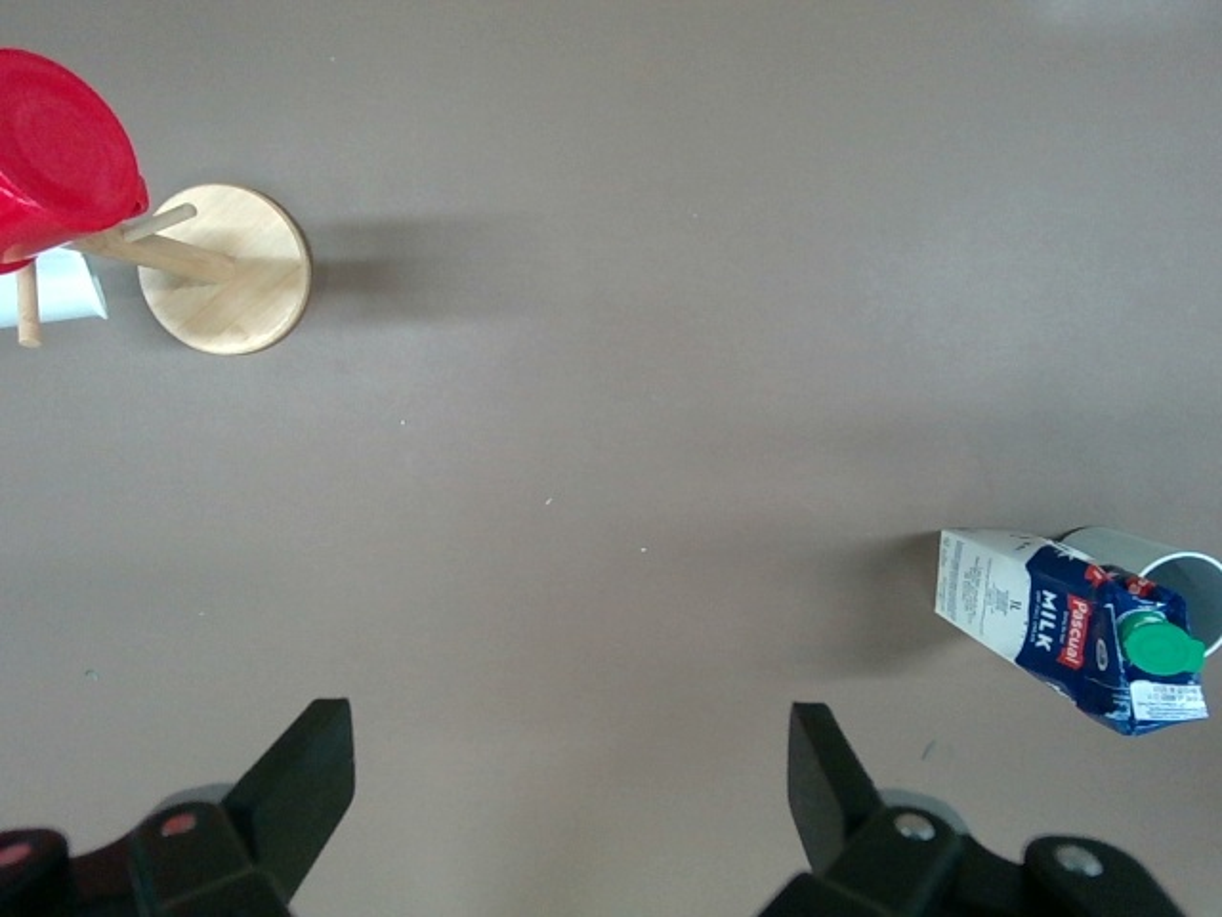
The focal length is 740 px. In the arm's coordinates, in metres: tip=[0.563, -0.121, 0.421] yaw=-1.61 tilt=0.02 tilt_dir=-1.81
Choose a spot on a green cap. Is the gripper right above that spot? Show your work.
Green cap: at (1159, 648)
Spot straight below the gripper: (591, 495)
Offset right in the picture ≈ 0.316 m
Offset up in the picture ≈ -0.066 m
Picture right, in the arm's axes = (cos(yaw), sin(yaw)) = (cos(-1.61), sin(-1.61)) = (-0.039, -0.999)
Picture up, in the arm's axes = (-sin(yaw), cos(yaw)) = (0.999, -0.039)
Move = offset right * picture right + offset up * picture up = 0.316 * (-0.039, -0.999) + (-0.066) * (0.999, -0.039) = (-0.078, -0.313) m
Goal = tip + move = (0.563, -0.121) + (-0.078, -0.313) = (0.485, -0.434) m
Distance to move = sqrt((-0.078)^2 + (-0.313)^2) = 0.323 m
Lined up (within 0.02 m)? 0.323 >= 0.02, so no
